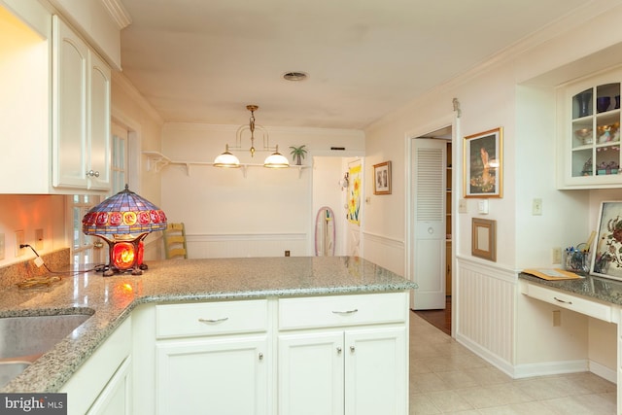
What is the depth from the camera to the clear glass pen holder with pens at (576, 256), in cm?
251.8
